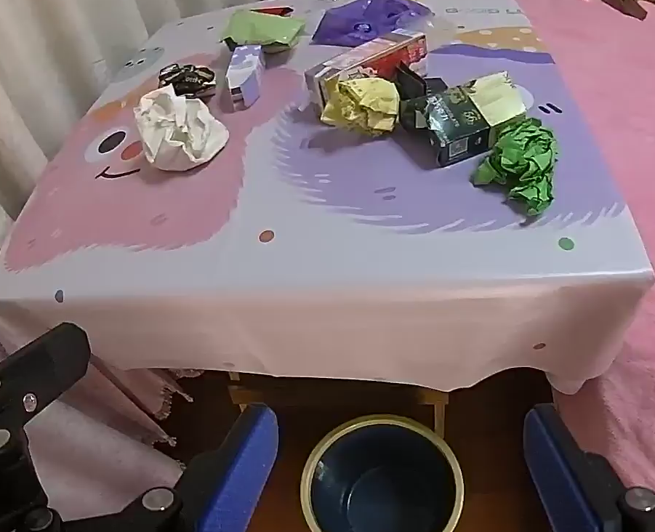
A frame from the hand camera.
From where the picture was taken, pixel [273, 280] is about 339 mm away.
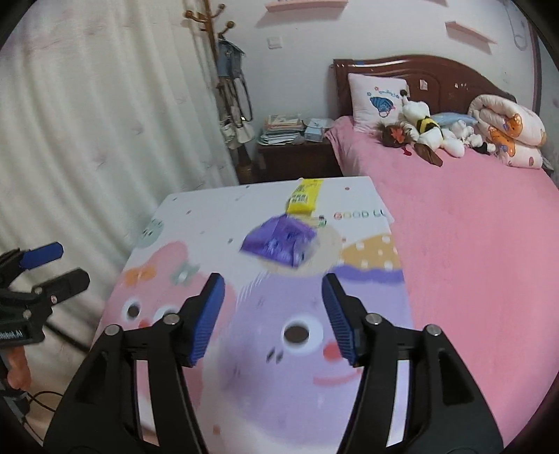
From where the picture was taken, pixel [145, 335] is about 66 mm away.
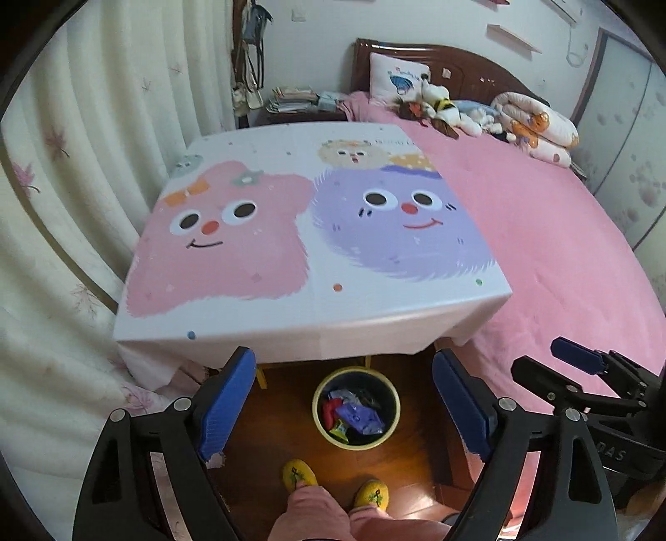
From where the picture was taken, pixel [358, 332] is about 385 mm away.
